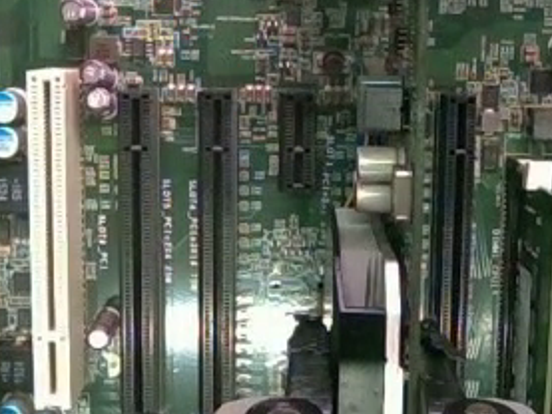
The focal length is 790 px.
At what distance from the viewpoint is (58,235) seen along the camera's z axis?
0.666ft

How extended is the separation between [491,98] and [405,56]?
0.085 ft

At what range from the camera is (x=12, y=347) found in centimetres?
21.8

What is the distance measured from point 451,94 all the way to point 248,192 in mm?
59

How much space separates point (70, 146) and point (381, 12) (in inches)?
3.39

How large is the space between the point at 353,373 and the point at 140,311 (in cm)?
9.5

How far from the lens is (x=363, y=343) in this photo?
0.13m

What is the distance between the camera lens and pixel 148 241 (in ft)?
0.70

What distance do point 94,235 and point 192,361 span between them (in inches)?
1.68

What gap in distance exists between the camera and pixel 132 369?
0.22 m

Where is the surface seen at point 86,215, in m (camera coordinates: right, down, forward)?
(-0.049, 0.002, 0.211)

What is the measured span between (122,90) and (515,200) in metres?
0.10

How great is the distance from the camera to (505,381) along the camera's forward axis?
218 mm

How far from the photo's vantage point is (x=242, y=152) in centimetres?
20.8

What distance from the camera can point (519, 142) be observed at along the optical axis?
0.670 ft

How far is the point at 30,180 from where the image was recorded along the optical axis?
199mm

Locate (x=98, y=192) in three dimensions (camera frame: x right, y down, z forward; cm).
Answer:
(-4.6, -0.4, 21.0)

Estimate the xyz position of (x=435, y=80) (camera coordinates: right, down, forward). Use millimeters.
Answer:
(42, -33, 202)
